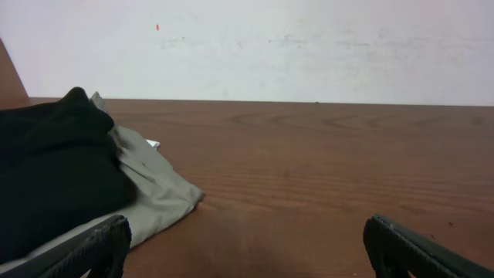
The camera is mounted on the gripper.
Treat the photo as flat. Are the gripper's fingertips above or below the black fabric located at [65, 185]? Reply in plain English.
In the photo, the gripper's fingertips are below the black fabric located at [65, 185].
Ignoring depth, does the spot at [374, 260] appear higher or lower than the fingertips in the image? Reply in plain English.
In the image, the spot at [374, 260] appears lower than the fingertips.
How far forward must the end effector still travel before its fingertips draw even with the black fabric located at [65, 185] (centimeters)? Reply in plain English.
Moving straight along its axis, the tool tip reaches the level of the black fabric located at [65, 185] after 12.5 centimeters.
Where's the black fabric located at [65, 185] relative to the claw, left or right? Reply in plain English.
From the hand's current position, the black fabric located at [65, 185] is to the left.
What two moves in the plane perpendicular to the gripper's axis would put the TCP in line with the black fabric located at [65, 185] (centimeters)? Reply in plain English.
To center the black fabric located at [65, 185] on the tool axis, the gripper moves 17.6 centimeters to the left and 7.4 centimeters down.
